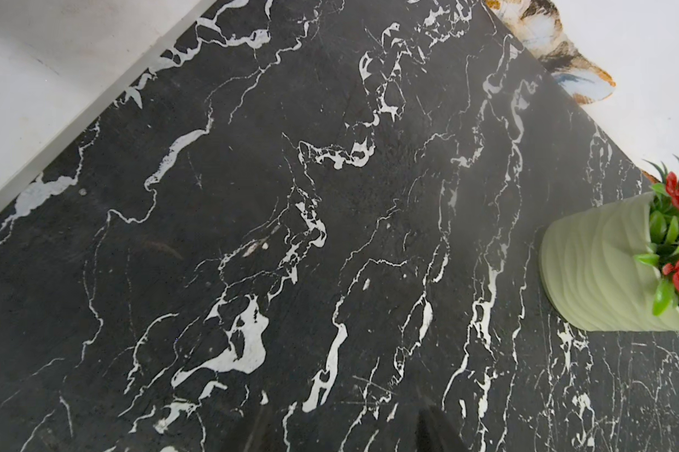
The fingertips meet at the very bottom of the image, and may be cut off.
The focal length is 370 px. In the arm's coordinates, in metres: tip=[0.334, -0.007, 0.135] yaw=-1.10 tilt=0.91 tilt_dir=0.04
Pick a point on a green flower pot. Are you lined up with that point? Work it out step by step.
Green flower pot: at (598, 285)
Where the gripper would land if lowered vertically: (242, 388)
Error right in the picture ≈ 0.254 m
Error up in the picture ≈ 0.063 m
Picture right, in the arm's axes = (cos(yaw), sin(yaw)) = (cos(-1.10), sin(-1.10)) = (0.454, -0.891)
Picture up, in the arm's axes = (-sin(yaw), cos(yaw)) = (0.891, 0.454)
Move = error right × picture right + error up × picture up = 0.254 × (0.454, -0.891) + 0.063 × (0.891, 0.454) = (0.171, -0.198) m
Target = tip + move = (0.334, -0.007) + (0.171, -0.198) = (0.505, -0.205) m
Distance to move = √(0.171² + (-0.198)²) = 0.262 m
Lined up (within 0.02 m)? 0.262 ≥ 0.02, so no
